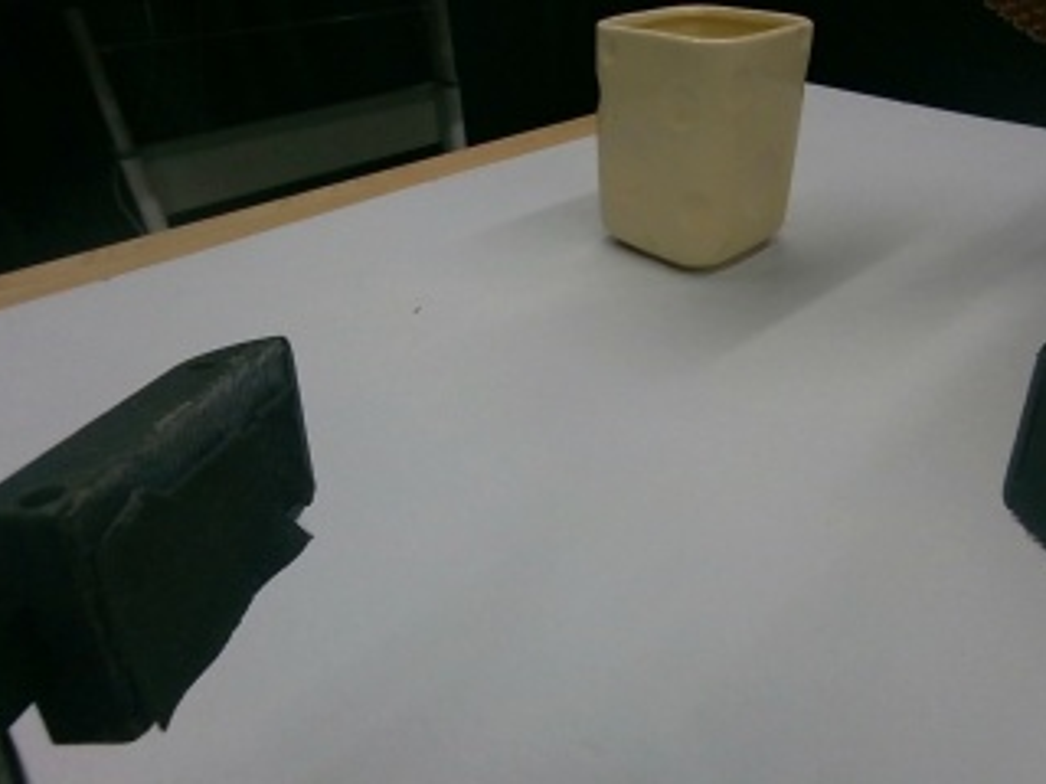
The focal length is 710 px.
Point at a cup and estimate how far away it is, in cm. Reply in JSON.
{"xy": [701, 63], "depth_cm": 29.9}
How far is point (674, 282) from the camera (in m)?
0.36
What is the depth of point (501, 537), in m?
0.22
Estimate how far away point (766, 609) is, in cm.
19.9
